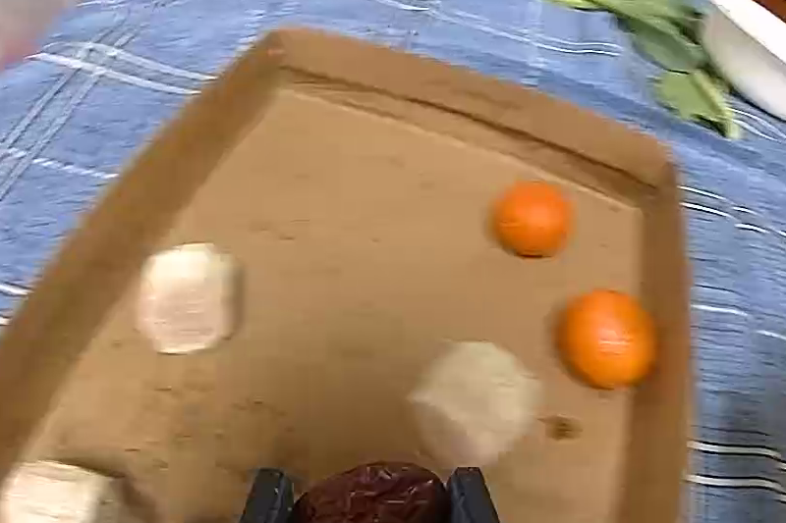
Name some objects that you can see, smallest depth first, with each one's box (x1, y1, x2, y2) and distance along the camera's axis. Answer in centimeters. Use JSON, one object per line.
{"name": "beige round chunk", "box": [409, 341, 540, 468], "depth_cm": 17.3}
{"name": "beige round chunk", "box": [136, 243, 238, 354], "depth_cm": 18.7}
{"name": "green leafy vegetable", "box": [656, 70, 742, 139], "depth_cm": 35.5}

